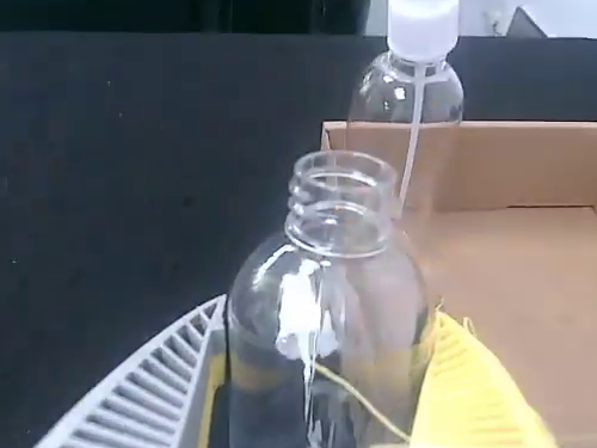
I want to know how far the cardboard box at (530, 269) is from the camera.
approximately 25.7 cm
I want to know how far the capped bottle at (407, 79) is from the camera.
approximately 15.6 cm
I want to know how far the point at (461, 440) is from the camera.
approximately 8.7 cm
I want to know how far the open bottle at (328, 342) is from the camera.
approximately 10.0 cm
I want to know how far the point at (462, 167) is from the camera.
approximately 26.0 cm
